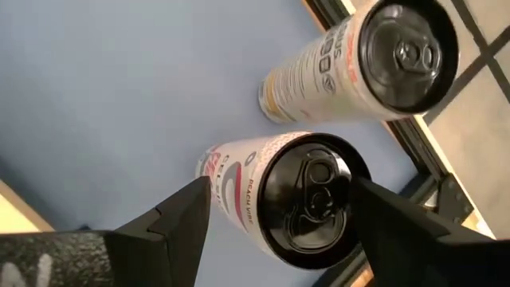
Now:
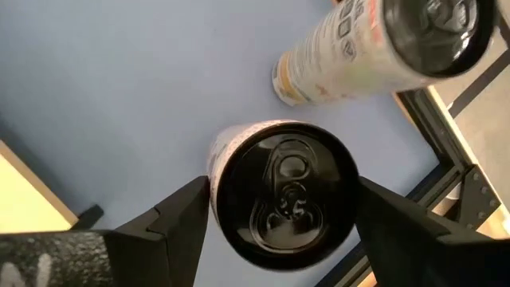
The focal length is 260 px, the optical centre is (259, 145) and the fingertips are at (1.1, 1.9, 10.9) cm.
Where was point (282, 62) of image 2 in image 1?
[267, 84]
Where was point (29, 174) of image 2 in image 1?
[14, 198]
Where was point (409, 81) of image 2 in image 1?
[382, 116]
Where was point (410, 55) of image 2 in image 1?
[384, 94]
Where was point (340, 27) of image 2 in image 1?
[321, 63]
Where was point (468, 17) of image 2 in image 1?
[433, 59]
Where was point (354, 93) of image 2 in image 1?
[334, 119]
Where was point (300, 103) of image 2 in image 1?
[286, 121]
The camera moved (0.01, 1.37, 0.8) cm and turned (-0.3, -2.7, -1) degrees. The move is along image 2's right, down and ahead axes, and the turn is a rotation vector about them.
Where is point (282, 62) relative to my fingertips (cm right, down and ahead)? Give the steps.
In image 1: (267, 84)
Lens distortion: small
Corrected for the turn = (267, 84) rotated by (0.3, 2.7, 1) degrees = (280, 83)
Parallax in y = 83 - 62 = 21 px
Pixels from centre = 83 - 145 = -62 px
Depth = (focal length * move down - pixels from centre * move ahead) / parallax = (260 * 1.37 - (-62) * 0.8) / 21 = (356.2 - (-49.6)) / 21 = 405.8 / 21 = 19.3 cm
Right of the camera = (x - centre x) * depth / focal length = (282 - 259) * 19.3 / 260 = 1.7 cm
Down from the camera = (y - centre y) * depth / focal length = (62 - 145) * 19.3 / 260 = -6.2 cm
From the fingertips = (right, down, depth) - fingertips = (1.7, -6.2, 19.3) - (1.1, 1.9, 10.9) = (0.6, -8.1, 8.4) cm
Between the fingers? no
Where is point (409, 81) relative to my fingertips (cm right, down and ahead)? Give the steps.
In image 1: (382, 116)
Lens distortion: small
Corrected for the turn = (382, 116) rotated by (0.3, 2.7, 1) degrees = (398, 116)
Parallax in y = 116 - 81 = 35 px
Pixels from centre = 116 - 145 = -29 px
Depth = (focal length * move down - pixels from centre * move ahead) / parallax = (260 * 1.37 - (-29) * 0.8) / 35 = (356.2 - (-23.2)) / 35 = 379.4 / 35 = 10.8 cm
Right of the camera = (x - centre x) * depth / focal length = (409 - 259) * 10.8 / 260 = 6.2 cm
Down from the camera = (y - centre y) * depth / focal length = (81 - 145) * 10.8 / 260 = -2.7 cm
From the fingertips = (right, down, depth) - fingertips = (6.2, -2.7, 10.8) - (1.1, 1.9, 10.9) = (5.1, -4.6, -0.1) cm
Between the fingers? no
